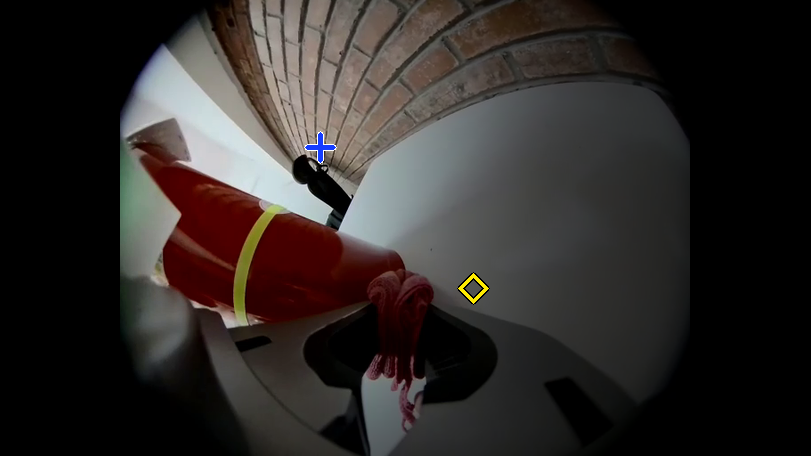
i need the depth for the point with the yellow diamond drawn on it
roughly 9.6 centimeters
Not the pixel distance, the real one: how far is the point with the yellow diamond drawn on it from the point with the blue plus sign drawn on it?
roughly 95.9 centimeters
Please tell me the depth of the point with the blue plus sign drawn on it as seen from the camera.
roughly 65.1 centimeters
